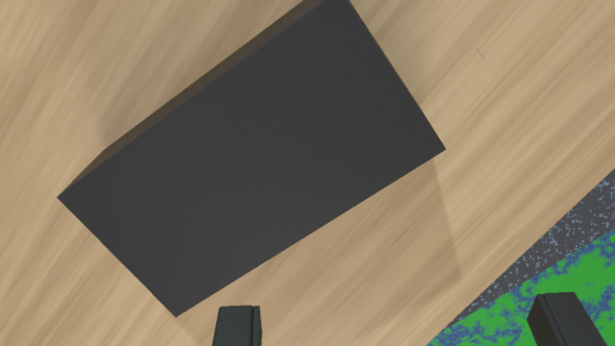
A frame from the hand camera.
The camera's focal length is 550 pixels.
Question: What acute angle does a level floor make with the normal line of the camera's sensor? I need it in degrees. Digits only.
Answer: 67

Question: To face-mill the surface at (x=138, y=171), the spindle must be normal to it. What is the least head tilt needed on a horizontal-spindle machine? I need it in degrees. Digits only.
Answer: 90

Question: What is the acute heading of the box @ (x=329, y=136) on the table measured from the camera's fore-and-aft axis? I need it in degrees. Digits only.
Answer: 53

